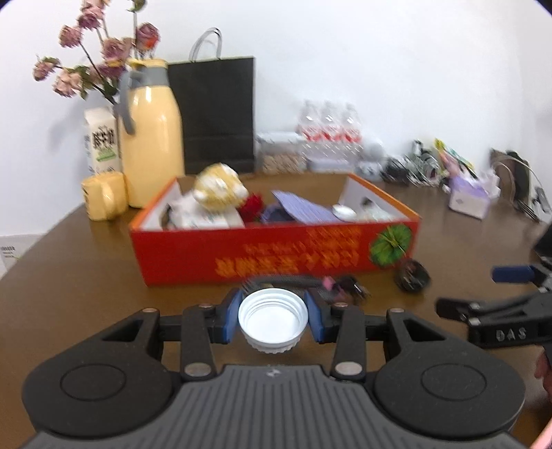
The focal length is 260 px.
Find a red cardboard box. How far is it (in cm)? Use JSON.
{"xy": [171, 256], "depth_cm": 24.7}
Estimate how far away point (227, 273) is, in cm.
26.6
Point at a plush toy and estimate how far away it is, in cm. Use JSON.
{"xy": [219, 189], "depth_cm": 30.1}
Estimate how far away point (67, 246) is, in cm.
33.6
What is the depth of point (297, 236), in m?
0.26
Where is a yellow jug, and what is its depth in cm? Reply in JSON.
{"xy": [150, 122], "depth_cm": 42.9}
